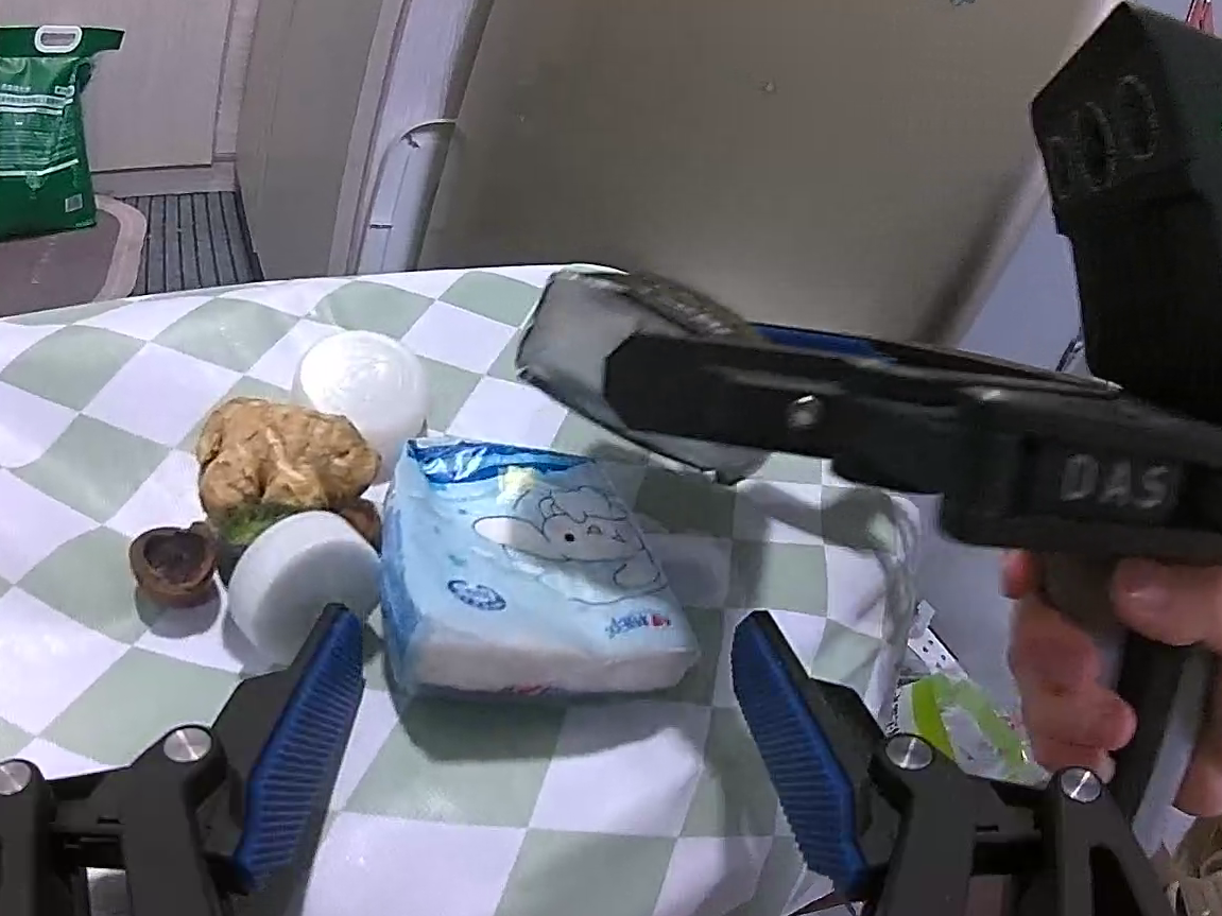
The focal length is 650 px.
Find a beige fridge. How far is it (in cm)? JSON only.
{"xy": [763, 44], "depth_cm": 22.4}
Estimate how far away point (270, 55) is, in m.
0.830
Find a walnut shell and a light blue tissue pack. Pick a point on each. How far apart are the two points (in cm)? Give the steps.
Walnut shell: at (174, 558), depth ≈ 12.4 cm
Light blue tissue pack: at (530, 574), depth ≈ 12.0 cm
Offset in the image plane ≈ 7.8 cm
Depth offset = 12.4 − 12.0 = 0.4 cm
Total distance = √(offset in the image plane² + depth offset²) = √(7.8² + 0.4²) = 7.8 cm
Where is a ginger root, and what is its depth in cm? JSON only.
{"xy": [286, 452], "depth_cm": 14.5}
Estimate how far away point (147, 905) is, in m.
0.046
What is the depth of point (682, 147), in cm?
27.7
